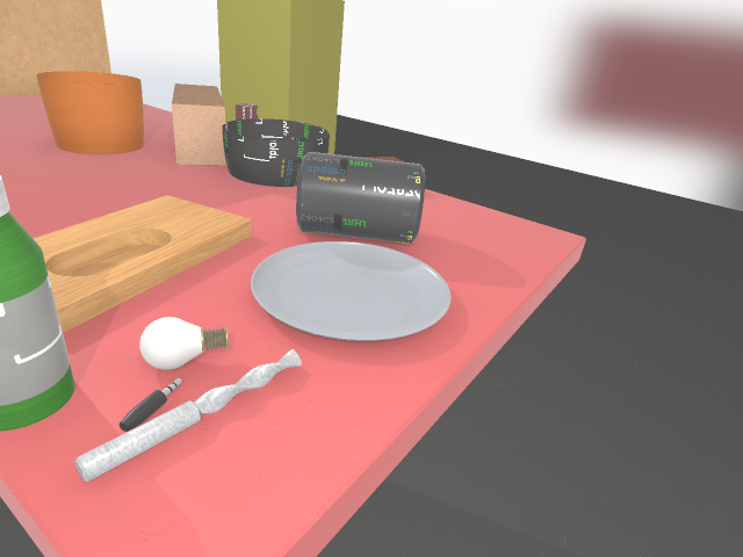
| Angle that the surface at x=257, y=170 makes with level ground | 82 degrees |
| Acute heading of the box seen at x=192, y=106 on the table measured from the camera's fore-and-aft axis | 22 degrees |
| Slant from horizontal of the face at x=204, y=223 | 0 degrees |
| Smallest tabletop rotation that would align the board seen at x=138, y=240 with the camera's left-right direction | 66 degrees |
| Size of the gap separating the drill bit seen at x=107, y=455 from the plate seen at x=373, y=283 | 2 cm |
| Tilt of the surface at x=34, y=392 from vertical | 1 degree |
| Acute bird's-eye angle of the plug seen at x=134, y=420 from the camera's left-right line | 69 degrees |
